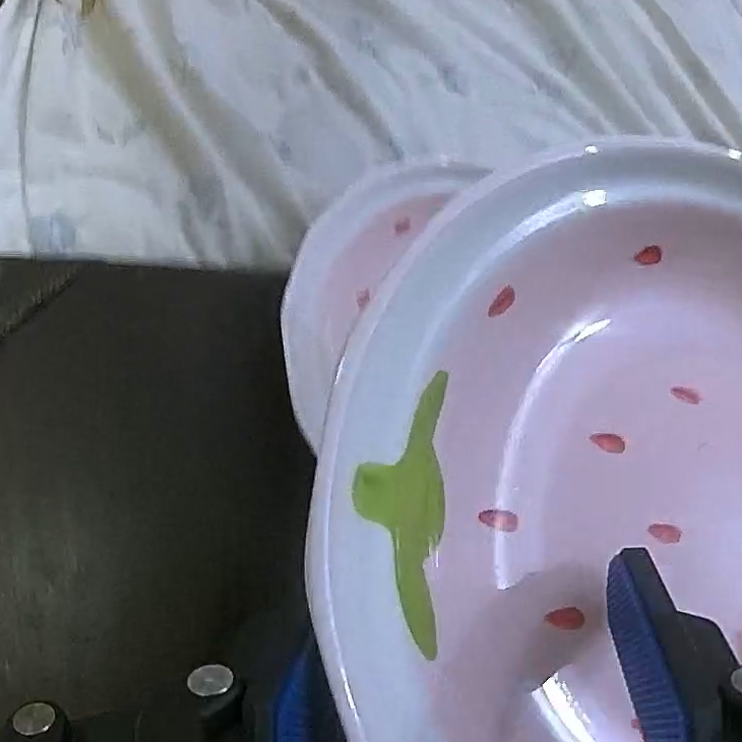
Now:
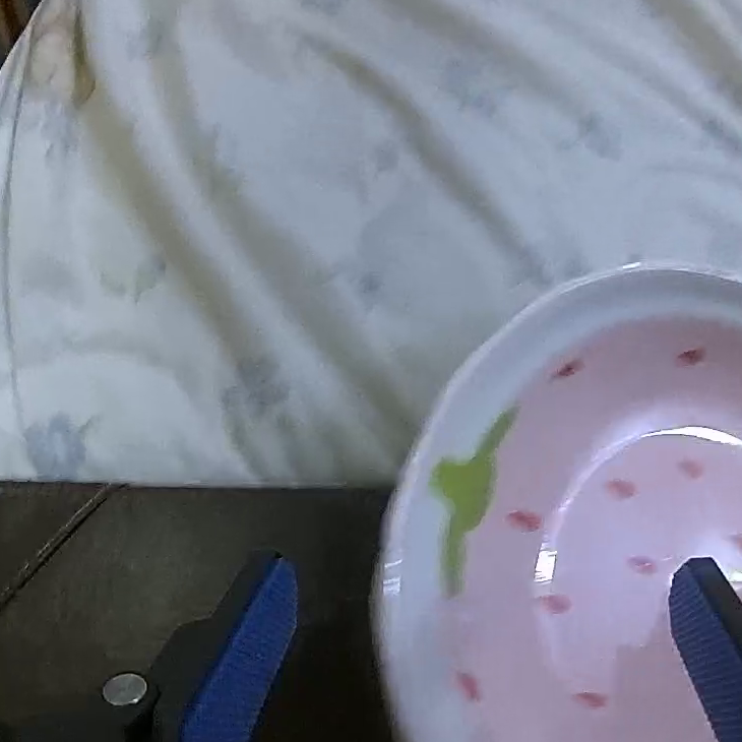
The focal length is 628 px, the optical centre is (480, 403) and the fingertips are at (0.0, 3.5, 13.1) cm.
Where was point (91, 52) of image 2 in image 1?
out of view
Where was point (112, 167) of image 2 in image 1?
[107, 59]
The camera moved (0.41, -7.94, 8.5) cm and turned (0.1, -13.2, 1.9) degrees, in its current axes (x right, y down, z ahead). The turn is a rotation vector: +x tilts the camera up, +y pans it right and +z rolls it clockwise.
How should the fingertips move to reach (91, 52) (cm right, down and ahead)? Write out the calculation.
In image 1: out of view, so can't triangulate
Depth ≈ 19.1 cm
Right of the camera ≈ -16.0 cm
Down from the camera ≈ -14.4 cm
Offset = (right, down, depth) − fingertips = (-16.0, -14.4, 19.1) − (0.0, 3.5, 13.1) = (-16.0, -17.9, 6.0) cm
Between the fingers? no
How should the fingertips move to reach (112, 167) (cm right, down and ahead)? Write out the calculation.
In image 1: (107, 59)
Lens distortion: too large to triangulate
Depth ≈ 18.9 cm
Right of the camera ≈ -13.5 cm
Down from the camera ≈ -8.6 cm
Offset = (right, down, depth) − fingertips = (-13.5, -8.6, 18.9) − (0.0, 3.5, 13.1) = (-13.5, -12.1, 5.8) cm
Between the fingers? no
